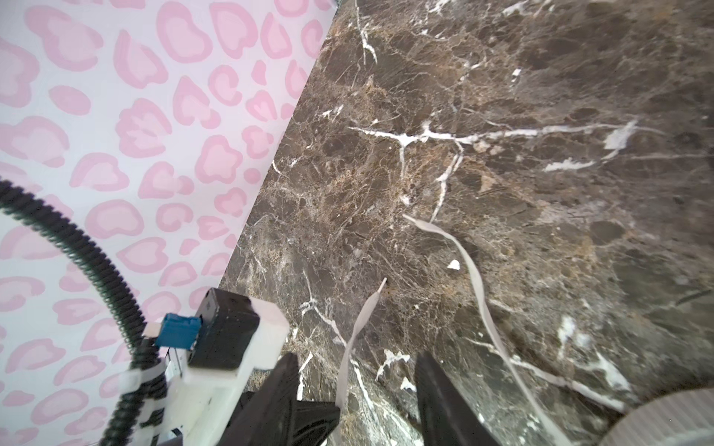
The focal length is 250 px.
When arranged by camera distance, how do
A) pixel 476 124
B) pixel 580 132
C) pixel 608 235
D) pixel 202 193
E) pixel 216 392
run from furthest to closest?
pixel 202 193, pixel 476 124, pixel 580 132, pixel 608 235, pixel 216 392

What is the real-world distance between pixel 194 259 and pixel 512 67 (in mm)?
606

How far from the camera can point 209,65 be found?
0.416 meters

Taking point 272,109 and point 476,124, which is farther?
point 272,109

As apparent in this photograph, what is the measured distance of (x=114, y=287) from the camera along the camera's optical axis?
0.119m

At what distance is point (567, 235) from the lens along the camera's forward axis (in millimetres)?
183

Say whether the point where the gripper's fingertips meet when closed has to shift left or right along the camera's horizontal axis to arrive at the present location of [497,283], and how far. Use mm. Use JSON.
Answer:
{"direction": "right", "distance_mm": 116}

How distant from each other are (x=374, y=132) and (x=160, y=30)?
348 millimetres

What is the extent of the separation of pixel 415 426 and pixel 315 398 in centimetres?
12.5

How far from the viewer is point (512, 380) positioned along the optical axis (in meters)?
0.185

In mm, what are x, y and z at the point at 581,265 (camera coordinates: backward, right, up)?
(-175, 158, -27)

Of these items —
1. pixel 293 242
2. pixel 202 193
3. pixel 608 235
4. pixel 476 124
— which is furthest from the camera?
pixel 202 193

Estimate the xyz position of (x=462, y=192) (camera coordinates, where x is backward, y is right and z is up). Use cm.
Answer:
(-23.7, 10.0, 2.8)

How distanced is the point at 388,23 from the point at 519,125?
0.243 meters

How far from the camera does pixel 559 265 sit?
0.182 m

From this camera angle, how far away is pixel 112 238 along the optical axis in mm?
427

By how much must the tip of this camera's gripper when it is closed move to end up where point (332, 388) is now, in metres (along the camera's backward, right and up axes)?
(-0.186, -0.025, -0.122)

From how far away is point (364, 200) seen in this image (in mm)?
307

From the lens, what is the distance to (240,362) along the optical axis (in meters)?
0.139

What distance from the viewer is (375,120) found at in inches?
12.78

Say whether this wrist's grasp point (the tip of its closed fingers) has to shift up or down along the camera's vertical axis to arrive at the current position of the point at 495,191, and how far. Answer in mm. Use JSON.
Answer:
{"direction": "up", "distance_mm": 77}

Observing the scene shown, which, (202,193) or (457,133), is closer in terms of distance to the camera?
(457,133)

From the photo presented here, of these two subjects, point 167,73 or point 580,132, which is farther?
point 167,73

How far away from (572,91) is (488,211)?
10.7cm

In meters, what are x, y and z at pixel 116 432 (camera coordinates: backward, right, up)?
(-0.109, -0.104, -0.085)

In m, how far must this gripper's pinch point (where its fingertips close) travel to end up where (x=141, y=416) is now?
0.109

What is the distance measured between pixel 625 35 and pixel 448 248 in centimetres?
19.7
